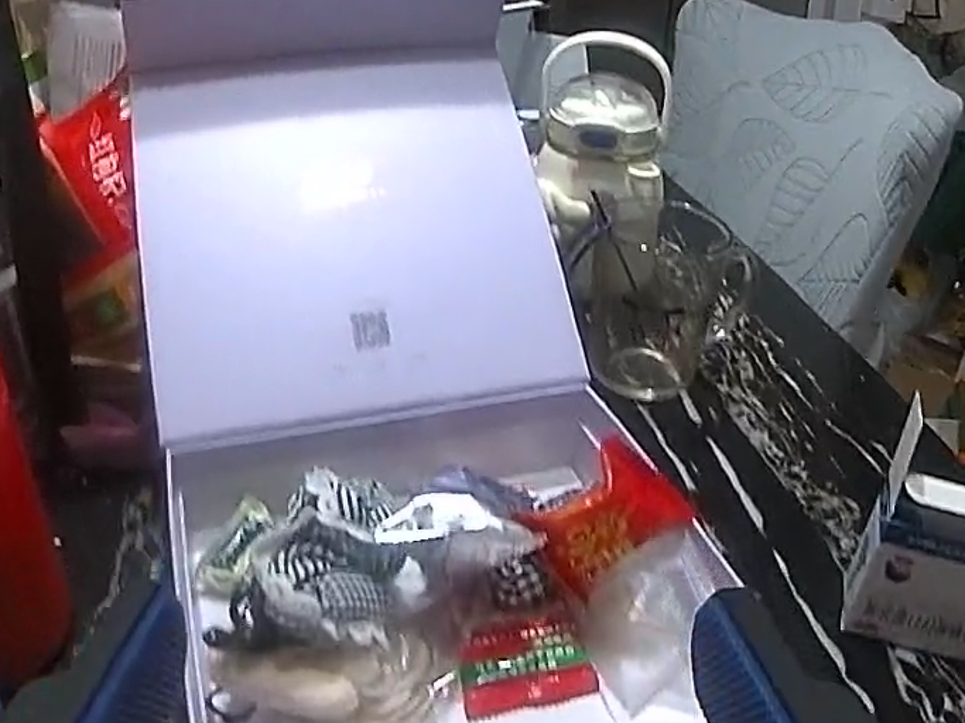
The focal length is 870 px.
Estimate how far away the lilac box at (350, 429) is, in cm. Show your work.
True size ≈ 22.2 cm
Endpoints: (168, 480), (584, 364)
Size in the image = √((584 − 168)² + (480 − 364)²) = 432 px
Distance from the camera = focal length × true size ÷ size in the image = 870 × 22.2 ÷ 432 = 44.7 cm
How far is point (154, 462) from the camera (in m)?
0.47
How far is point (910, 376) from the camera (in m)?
1.54
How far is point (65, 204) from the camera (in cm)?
40.2
